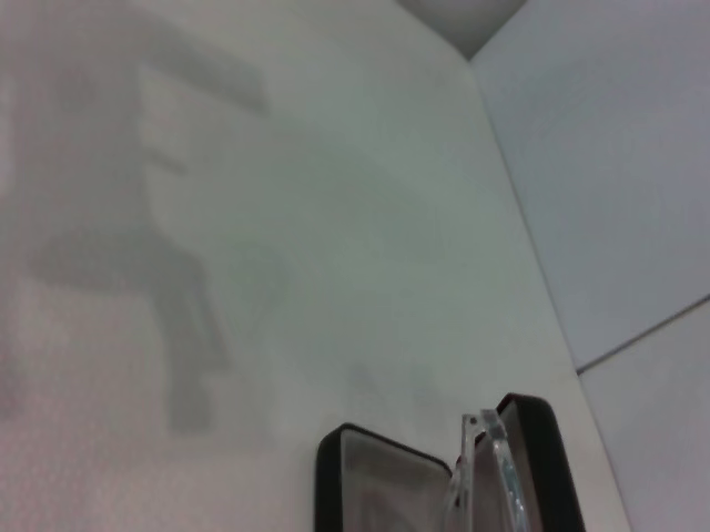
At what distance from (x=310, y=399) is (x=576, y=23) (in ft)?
1.535

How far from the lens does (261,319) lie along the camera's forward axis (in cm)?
31.6

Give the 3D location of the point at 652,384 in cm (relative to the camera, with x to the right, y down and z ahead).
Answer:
(19.5, 7.8, 45.4)

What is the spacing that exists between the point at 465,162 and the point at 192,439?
1.387 feet

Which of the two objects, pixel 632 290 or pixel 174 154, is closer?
pixel 174 154

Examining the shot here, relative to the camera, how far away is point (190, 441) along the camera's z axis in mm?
252

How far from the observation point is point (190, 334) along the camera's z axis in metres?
0.285

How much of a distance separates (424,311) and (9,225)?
0.238m

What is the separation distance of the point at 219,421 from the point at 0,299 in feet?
0.297

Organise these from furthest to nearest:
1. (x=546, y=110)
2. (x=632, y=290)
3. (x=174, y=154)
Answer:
(x=546, y=110)
(x=632, y=290)
(x=174, y=154)

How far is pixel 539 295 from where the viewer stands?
1.785 ft

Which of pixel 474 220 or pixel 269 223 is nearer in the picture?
pixel 269 223

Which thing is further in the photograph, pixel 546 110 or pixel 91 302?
pixel 546 110

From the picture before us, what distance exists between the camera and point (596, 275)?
0.504 metres

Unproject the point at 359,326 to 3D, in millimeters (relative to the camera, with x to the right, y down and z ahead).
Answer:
(-1, 31, 363)

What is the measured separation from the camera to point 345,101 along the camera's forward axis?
514mm

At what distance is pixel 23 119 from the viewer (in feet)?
0.959

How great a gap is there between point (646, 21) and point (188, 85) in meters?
0.380

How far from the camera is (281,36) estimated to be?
0.502 meters

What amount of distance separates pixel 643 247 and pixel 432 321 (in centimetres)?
17.8

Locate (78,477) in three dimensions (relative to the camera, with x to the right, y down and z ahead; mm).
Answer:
(-93, 68, 222)

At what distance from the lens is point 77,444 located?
22.7cm

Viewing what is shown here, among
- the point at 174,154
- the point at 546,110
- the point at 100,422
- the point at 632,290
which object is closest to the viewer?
the point at 100,422
